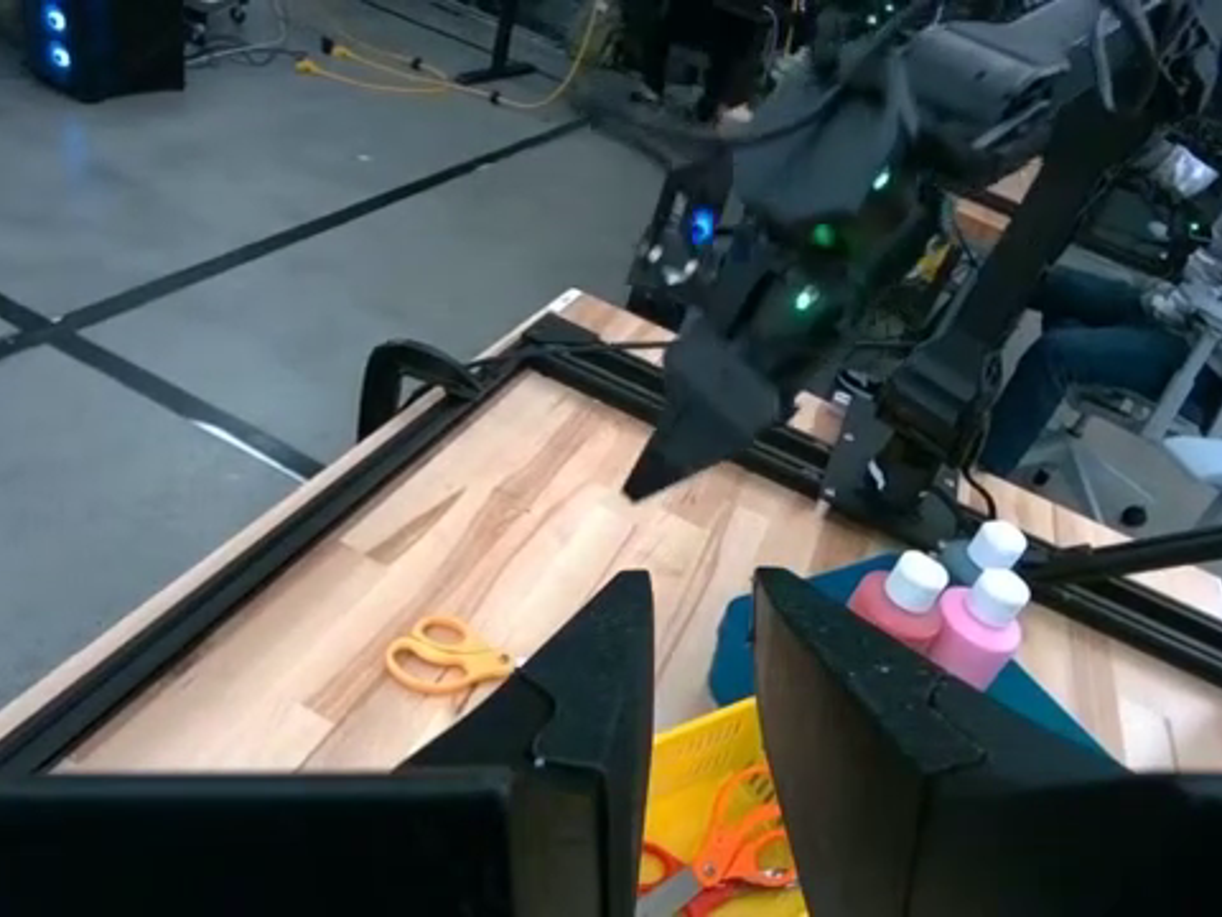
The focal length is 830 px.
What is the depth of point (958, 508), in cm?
76.1
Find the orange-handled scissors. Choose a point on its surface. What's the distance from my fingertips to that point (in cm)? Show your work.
Where the fingertips would meet: pixel (712, 610), depth ≈ 11.0 cm
Orange-handled scissors: pixel (464, 653), depth ≈ 51.5 cm
Forward = object depth − fingertip depth = 51.5 − 11.0 = 40.5 cm
Right of the fingertips ≈ -11.7 cm
Down from the fingertips ≈ 9.8 cm
Distance = √(forward² + right² + down²) = √(40.5² + (-11.7)² + 9.8²) = 43.3 cm
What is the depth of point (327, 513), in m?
0.573
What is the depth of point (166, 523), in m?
1.662
